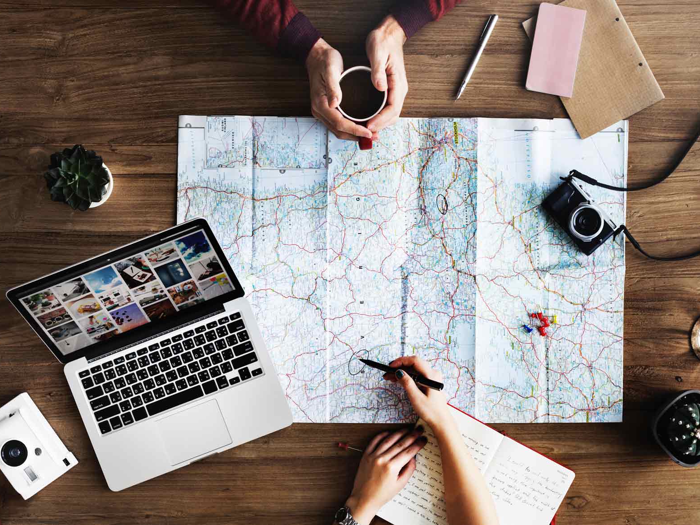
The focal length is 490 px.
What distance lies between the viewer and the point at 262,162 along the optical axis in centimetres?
106

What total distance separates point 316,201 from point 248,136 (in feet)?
0.65

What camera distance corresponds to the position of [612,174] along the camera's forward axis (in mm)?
1039

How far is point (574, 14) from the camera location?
1.03 meters

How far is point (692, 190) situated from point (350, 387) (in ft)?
2.81

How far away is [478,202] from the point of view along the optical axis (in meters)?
1.05

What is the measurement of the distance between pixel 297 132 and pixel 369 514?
799mm

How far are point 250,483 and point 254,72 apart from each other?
2.87ft

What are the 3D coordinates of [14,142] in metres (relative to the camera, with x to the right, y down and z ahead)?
(-0.71, -0.26, 1.08)

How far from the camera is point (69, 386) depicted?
1.03 meters

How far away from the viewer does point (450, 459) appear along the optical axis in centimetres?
97

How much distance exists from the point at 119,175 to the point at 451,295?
2.48 feet

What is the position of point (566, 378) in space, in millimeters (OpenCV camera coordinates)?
(464, 248, 1035)

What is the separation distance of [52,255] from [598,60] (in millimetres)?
1235

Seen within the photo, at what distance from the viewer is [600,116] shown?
1.03 m

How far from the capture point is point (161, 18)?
1066 mm

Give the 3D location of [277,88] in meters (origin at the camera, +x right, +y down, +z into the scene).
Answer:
(-0.15, -0.37, 1.06)

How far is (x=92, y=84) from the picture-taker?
1073 millimetres
